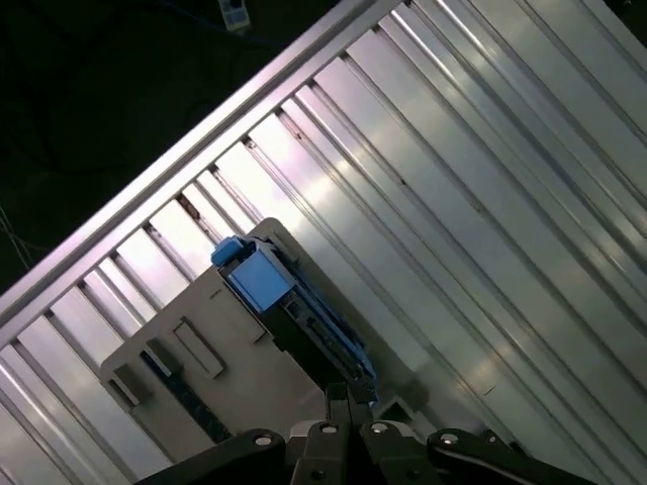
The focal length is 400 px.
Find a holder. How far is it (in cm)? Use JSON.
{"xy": [202, 353], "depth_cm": 34.5}
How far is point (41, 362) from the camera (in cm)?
36.1
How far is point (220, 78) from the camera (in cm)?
118.9
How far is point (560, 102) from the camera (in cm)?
37.0
